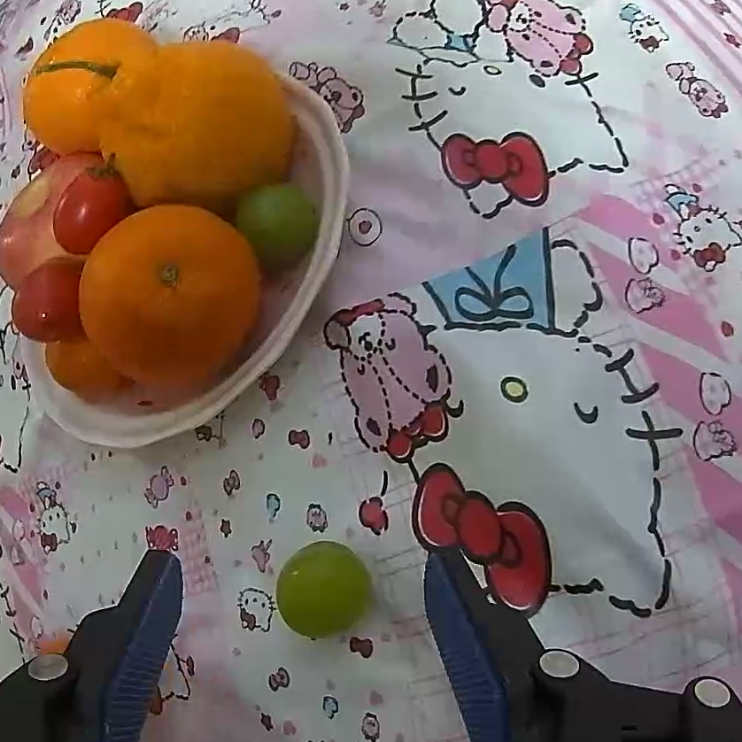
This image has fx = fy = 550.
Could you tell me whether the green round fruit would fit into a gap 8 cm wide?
yes
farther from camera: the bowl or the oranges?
the bowl
